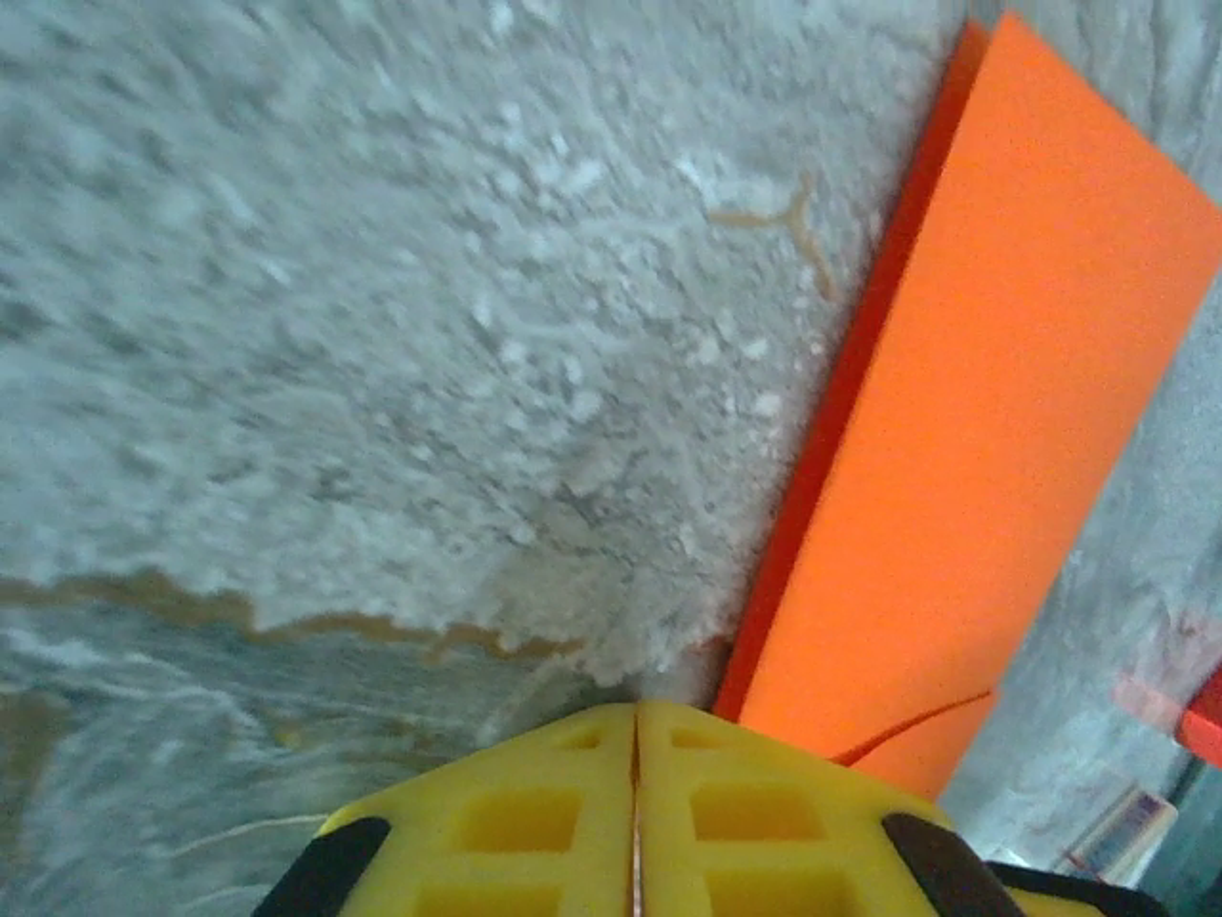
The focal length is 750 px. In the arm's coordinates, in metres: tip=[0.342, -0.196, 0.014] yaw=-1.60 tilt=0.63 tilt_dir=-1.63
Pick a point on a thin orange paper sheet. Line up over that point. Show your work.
Thin orange paper sheet: pixel (1045, 268)
Spot straight below the gripper: (626, 736)
Gap right in the picture ≈ 0.067 m
Gap up in the picture ≈ 0.051 m
Picture right, in the arm's axes = (cos(yaw), sin(yaw)) = (cos(-1.60), sin(-1.60)) = (-0.029, -1.000)
Picture up, in the arm's axes = (-sin(yaw), cos(yaw)) = (1.000, -0.029)
Move = gap right · picture right + gap up · picture up = 0.067 · (-0.029, -1.000) + 0.051 · (1.000, -0.029) = (0.049, -0.068) m
Goal = tip + move = (0.342, -0.196) + (0.049, -0.068) = (0.391, -0.264) m
Length of the move = √(0.049² + (-0.068)²) = 0.084 m
Lined up already (within 0.02 m)? 0.084 ≥ 0.02, so no
